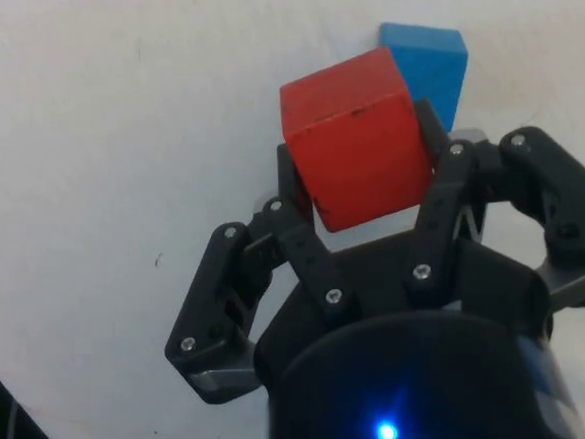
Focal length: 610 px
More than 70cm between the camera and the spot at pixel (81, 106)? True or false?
false

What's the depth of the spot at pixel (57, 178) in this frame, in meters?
0.48m

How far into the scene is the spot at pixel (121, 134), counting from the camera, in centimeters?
45cm

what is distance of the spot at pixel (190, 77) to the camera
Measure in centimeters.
42cm

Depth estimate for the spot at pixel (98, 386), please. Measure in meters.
0.59m

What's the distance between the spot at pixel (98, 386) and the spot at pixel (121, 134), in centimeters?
27cm

